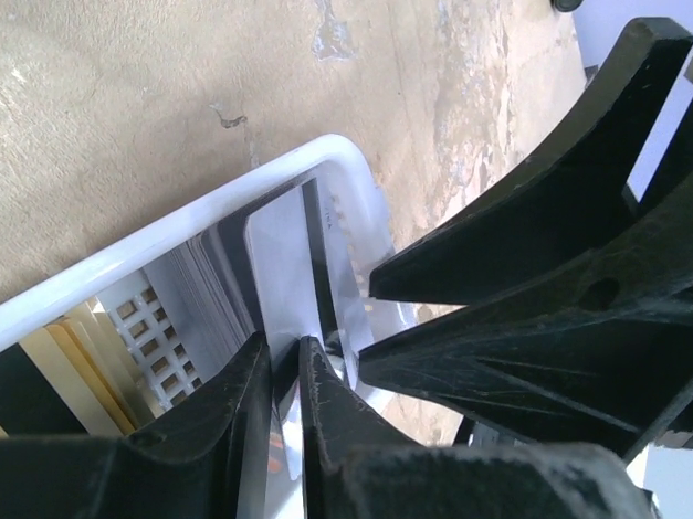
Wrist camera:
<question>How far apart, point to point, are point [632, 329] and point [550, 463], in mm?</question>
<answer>About 109 mm.</answer>
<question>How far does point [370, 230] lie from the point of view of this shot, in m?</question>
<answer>About 0.186 m.</answer>
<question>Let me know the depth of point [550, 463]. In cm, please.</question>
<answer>About 3.3 cm.</answer>
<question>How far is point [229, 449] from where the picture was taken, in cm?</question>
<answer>About 6.3 cm.</answer>
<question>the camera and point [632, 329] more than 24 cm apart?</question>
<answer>Nope.</answer>
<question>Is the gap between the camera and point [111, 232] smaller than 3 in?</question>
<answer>Nope.</answer>
